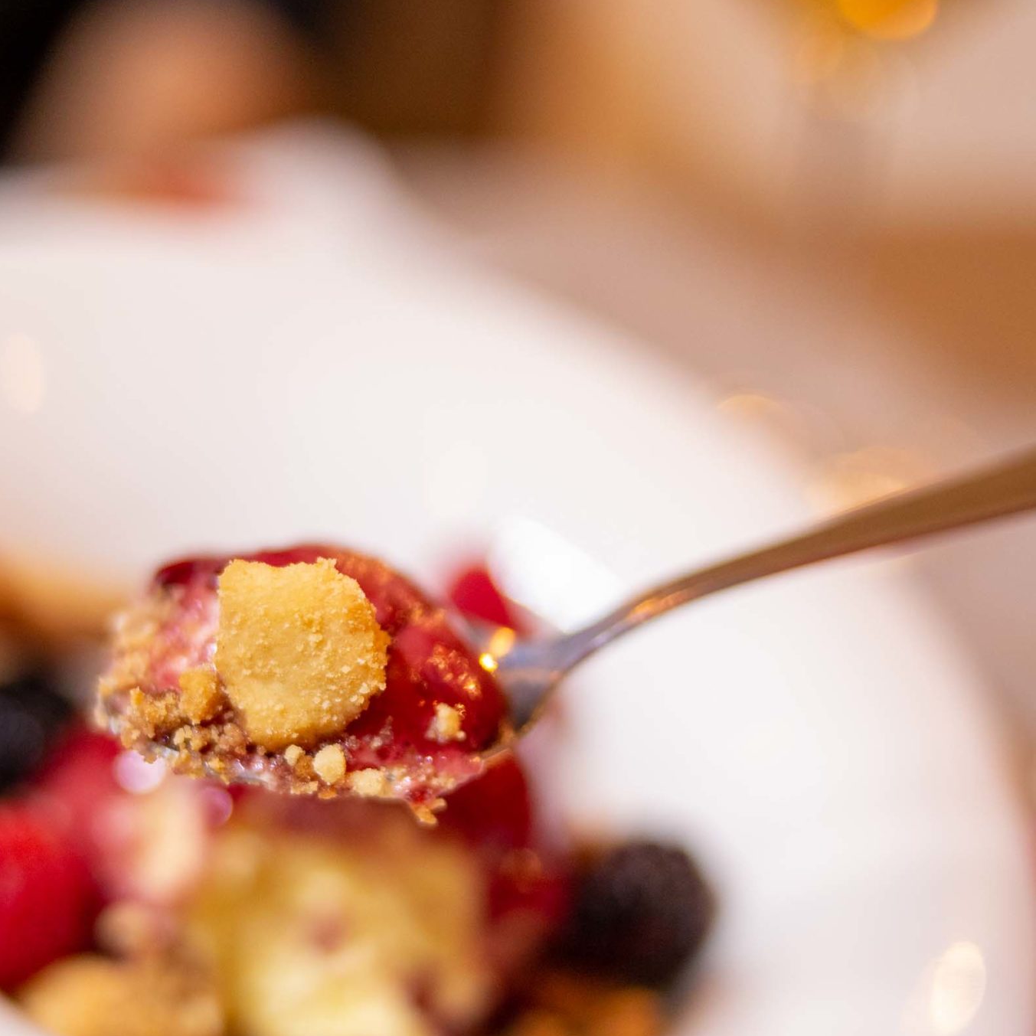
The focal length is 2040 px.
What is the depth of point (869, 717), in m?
0.249
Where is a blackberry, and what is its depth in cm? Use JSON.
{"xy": [637, 913], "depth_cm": 24.5}
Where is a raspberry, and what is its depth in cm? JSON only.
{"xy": [0, 888], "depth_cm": 23.5}
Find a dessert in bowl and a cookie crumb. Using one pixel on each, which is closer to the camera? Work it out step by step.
Dessert in bowl: pixel (272, 843), depth ≈ 25.0 cm
Cookie crumb: pixel (295, 649), depth ≈ 20.1 cm
Comparison: 20.1 < 25.0
Closer: cookie crumb
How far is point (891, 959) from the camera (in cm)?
22.6
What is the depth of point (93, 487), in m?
0.275
